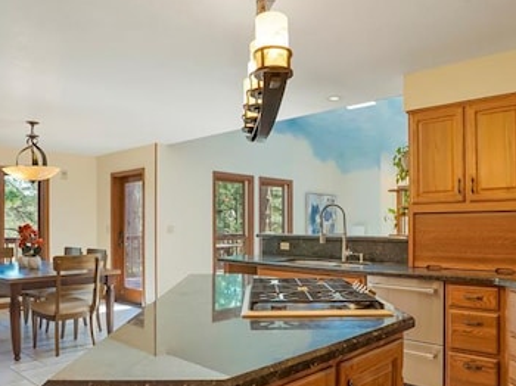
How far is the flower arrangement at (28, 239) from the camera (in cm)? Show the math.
Endpoints: (29, 223), (29, 256)
Physical size ≈ 34.7 cm
Apparent size = 256 − 223 = 33 px
Focal length ≈ 460 px
Depth = focal length × physical size ÷ apparent size = 460 × 34.7 ÷ 33 = 483.7 cm
